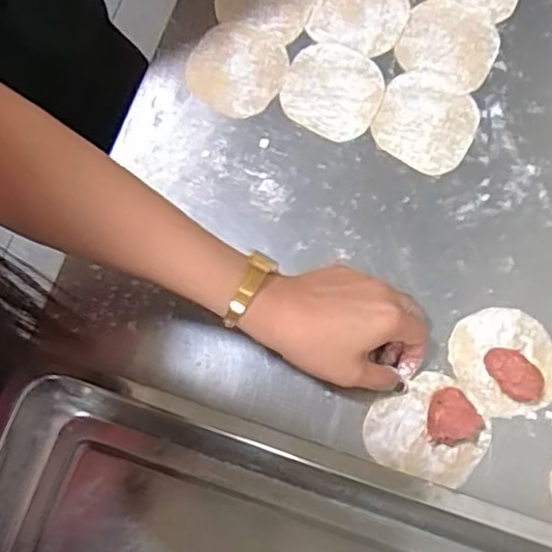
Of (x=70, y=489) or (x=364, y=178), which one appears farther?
(x=364, y=178)

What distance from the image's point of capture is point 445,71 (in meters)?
0.58

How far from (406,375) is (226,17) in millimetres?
336

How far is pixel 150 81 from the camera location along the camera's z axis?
57.9cm

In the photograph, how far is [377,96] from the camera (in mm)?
574

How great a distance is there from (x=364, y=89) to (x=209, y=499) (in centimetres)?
34.4

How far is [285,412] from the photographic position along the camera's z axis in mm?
507

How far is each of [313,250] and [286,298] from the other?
0.10m

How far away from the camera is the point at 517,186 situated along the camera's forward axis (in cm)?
54.9

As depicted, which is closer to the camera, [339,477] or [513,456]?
[339,477]

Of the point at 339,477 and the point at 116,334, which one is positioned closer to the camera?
the point at 339,477

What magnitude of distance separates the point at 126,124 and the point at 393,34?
23.5cm

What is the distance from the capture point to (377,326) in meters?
0.45

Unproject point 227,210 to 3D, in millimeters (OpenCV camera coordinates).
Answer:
(-38, -52, 551)

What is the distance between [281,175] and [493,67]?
19.9 centimetres

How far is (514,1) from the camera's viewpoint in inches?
23.47

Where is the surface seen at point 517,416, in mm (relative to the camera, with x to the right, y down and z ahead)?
(172, 100, 497)

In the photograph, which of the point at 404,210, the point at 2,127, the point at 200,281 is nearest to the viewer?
the point at 2,127

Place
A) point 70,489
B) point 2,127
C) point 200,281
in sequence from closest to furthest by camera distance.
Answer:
point 2,127, point 200,281, point 70,489

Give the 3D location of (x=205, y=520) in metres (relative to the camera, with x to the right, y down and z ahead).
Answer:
(-0.049, 0.170, 0.482)

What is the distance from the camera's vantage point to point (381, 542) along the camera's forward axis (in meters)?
0.47

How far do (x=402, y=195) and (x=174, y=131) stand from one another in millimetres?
191

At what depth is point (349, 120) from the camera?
56.5 cm
